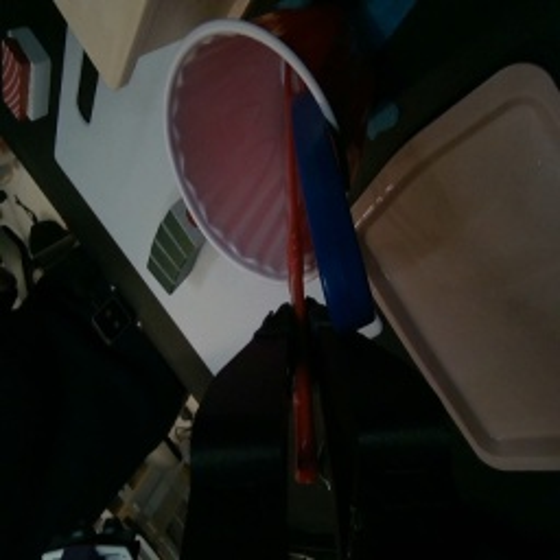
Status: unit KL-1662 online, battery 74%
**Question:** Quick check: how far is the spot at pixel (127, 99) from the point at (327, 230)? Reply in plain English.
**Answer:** Around 31.8 cm, point to point.

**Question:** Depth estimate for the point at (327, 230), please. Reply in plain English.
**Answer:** Approximately 10.3 cm.

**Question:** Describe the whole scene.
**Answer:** A dimly lit dark table is seen from a camera near a black gripper, which has a thin red item between its jaws. A pinkish bowl with a pale rim sits by a white board, with a tan tray to the right and small striped items, one green and one red and white, to the left. Beyond the table's edge is a cluttered area with a dark bag-like item.

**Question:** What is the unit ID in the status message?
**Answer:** KL-1662

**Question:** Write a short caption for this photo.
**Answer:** A robot gripper working over a dim table with a bowl, a board and a tray.

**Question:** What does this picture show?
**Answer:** A dark gripper holds a thin red object near a pinkish ribbed bowl, with a blue object, a white cutting board and a tan tray around it.

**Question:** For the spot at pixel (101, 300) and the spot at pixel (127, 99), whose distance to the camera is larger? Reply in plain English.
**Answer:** The spot at pixel (101, 300) is the farther one.

